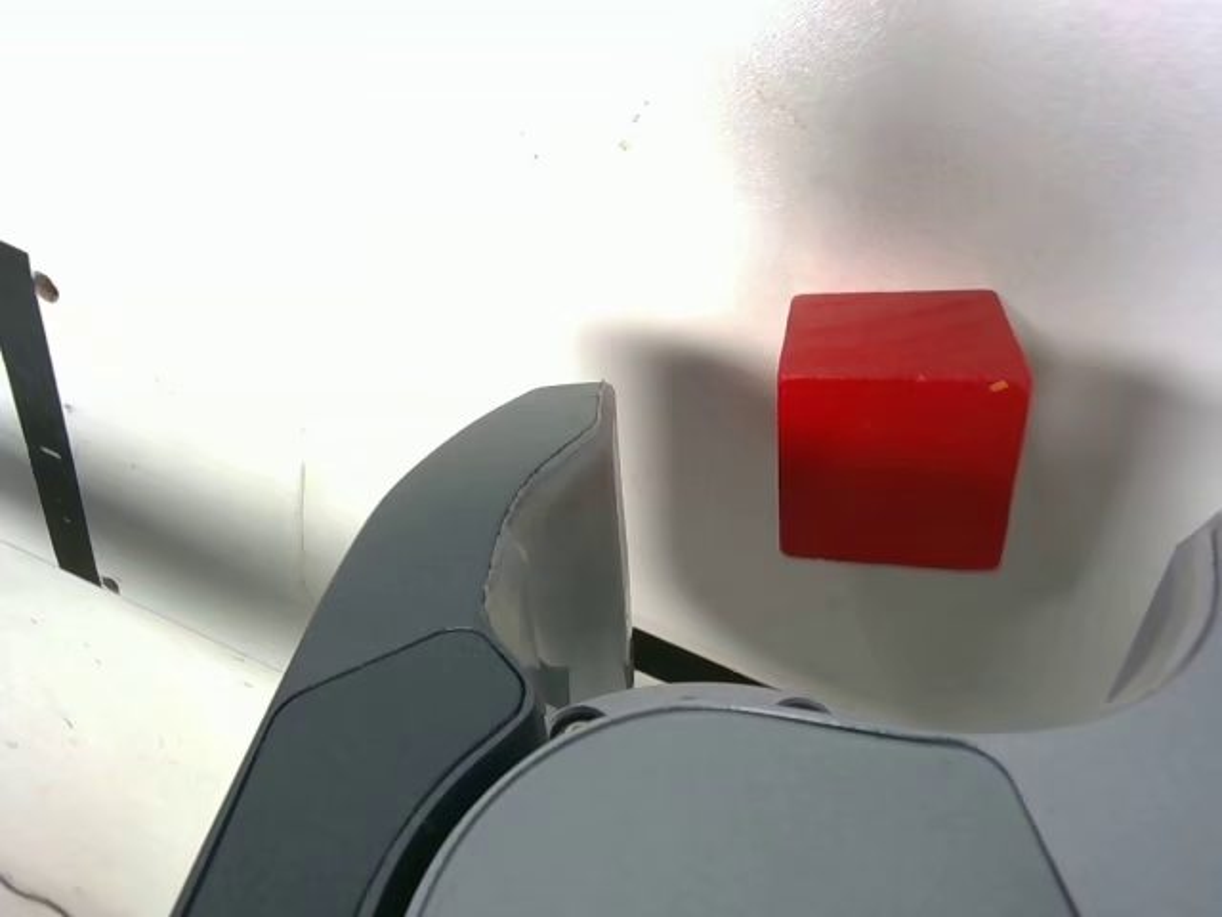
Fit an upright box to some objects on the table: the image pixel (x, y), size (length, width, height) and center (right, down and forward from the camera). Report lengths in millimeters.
1. red cube: [902, 415]; [40, 39, 40]; [55, -8, 147] mm

